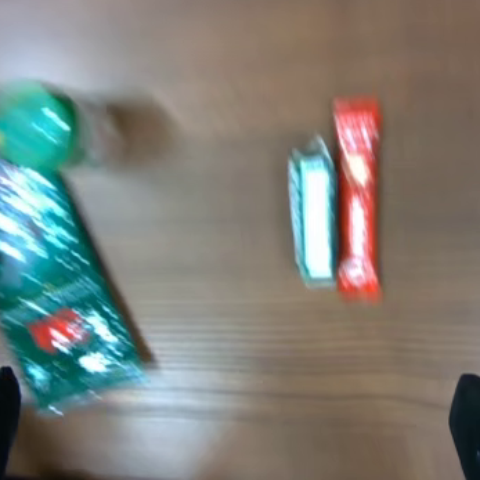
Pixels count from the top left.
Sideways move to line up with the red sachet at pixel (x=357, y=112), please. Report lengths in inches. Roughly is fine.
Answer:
right by 4
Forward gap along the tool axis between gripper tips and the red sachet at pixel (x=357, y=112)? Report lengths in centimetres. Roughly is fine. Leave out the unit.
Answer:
28
